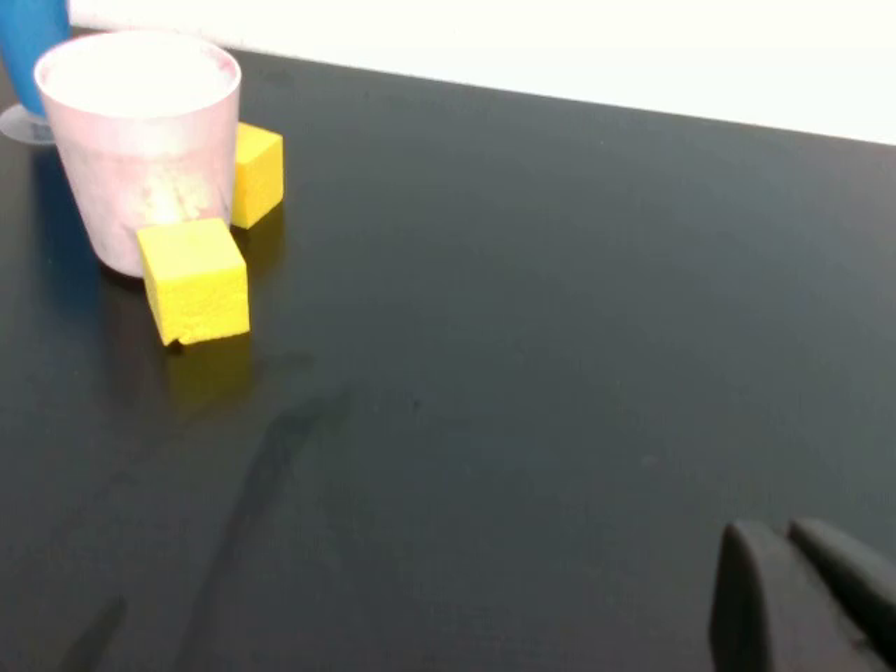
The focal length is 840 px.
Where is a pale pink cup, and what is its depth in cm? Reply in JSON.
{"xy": [129, 161], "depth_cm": 33.1}
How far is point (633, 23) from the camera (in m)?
0.56
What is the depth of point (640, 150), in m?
0.54
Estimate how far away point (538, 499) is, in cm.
31.2
